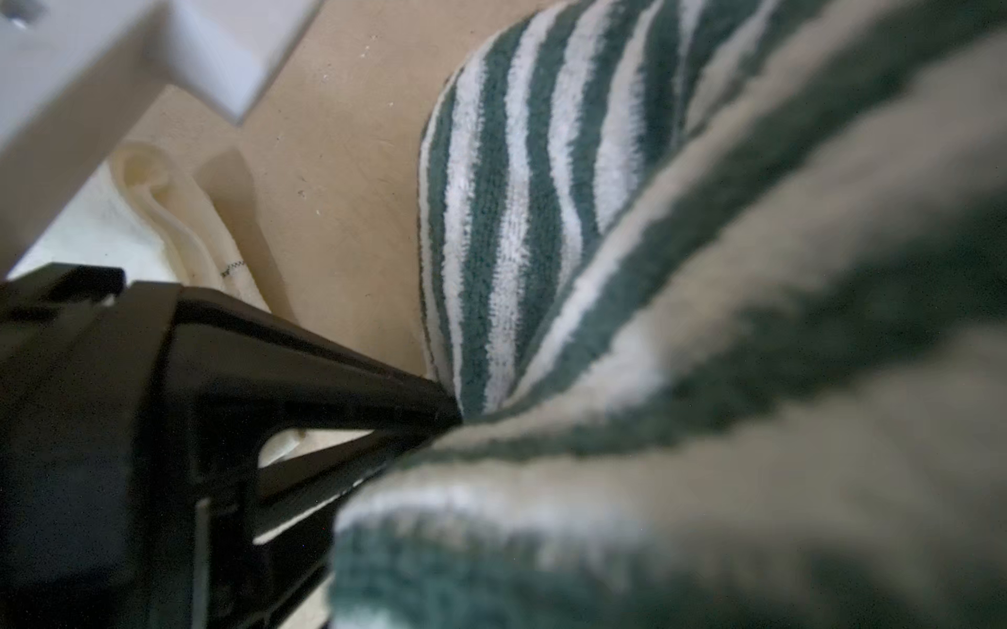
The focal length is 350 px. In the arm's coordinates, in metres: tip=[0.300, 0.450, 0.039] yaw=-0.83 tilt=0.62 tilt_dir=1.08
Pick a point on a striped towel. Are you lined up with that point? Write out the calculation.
Striped towel: at (506, 228)
Spot straight below the gripper: (519, 485)
Offset right in the image: about 0.004 m
Offset up in the image: about 0.068 m
Image right, in the arm's axes = (cos(yaw), sin(yaw)) = (cos(-0.83), sin(-0.83)) = (0.675, -0.738)
Image up, in the arm's axes = (-sin(yaw), cos(yaw)) = (0.738, 0.675)
Move = offset right * image right + offset up * image up = 0.004 * (0.675, -0.738) + 0.068 * (0.738, 0.675) = (0.053, 0.043) m
New position = tip + move = (0.300, 0.450) + (0.053, 0.043) = (0.353, 0.493) m
Length of the move = sqrt(0.053^2 + 0.043^2) = 0.068 m
Lined up (within 0.02 m)? 0.068 >= 0.02, so no
